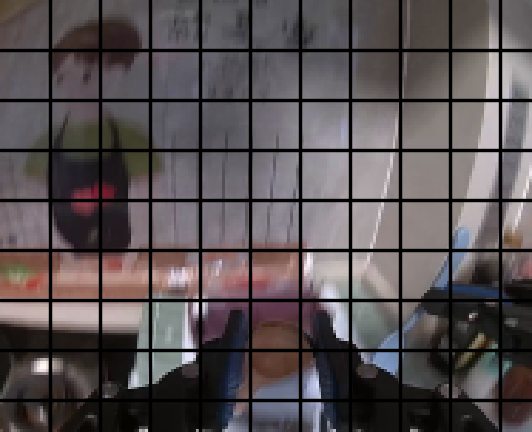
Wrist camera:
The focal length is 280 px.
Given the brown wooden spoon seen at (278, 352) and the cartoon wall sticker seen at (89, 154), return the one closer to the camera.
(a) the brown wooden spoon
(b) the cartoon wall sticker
(a)

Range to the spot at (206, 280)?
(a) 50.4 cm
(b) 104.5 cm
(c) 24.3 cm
(a)

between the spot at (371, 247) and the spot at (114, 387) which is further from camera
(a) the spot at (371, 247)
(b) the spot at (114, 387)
(a)

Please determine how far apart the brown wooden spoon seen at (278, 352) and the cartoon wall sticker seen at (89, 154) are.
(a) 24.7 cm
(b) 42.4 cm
(b)

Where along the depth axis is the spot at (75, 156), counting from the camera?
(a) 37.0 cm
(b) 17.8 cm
(a)

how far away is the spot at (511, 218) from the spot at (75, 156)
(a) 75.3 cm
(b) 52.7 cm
(a)

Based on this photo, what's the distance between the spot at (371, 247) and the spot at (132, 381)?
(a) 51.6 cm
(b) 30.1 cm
(a)

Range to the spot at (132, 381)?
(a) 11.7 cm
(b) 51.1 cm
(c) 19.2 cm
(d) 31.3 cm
(d)

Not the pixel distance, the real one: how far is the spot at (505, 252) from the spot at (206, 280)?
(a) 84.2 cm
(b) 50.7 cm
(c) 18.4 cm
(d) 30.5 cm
(b)

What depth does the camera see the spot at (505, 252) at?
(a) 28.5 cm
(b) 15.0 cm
(a)

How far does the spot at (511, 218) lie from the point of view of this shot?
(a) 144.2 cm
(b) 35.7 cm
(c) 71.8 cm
(b)

